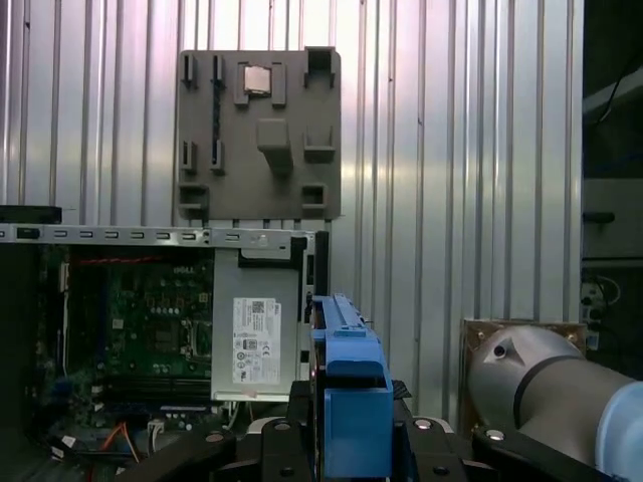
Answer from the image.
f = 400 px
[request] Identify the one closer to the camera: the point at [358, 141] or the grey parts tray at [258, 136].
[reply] grey parts tray at [258, 136]
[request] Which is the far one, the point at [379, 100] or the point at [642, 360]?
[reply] point at [642, 360]
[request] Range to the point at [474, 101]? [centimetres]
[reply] 53
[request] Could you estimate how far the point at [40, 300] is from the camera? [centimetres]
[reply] 49
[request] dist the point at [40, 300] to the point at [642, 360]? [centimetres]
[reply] 172
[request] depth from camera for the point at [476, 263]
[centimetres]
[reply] 53
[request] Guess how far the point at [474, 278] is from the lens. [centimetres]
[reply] 52
